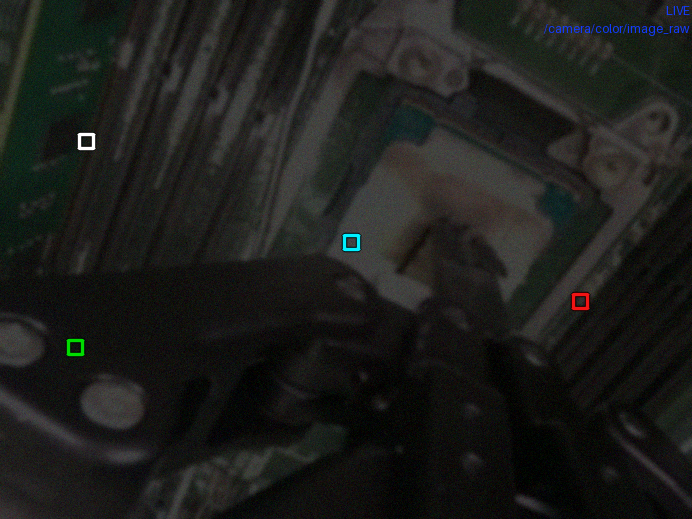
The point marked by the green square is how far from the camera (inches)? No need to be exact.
3 in
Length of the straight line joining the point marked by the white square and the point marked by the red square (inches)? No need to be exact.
5 in
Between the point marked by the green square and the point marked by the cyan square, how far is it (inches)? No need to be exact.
4 in
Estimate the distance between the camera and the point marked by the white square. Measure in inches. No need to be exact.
6 in
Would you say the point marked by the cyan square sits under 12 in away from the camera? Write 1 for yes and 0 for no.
1
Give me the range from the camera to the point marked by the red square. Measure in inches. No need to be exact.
7 in
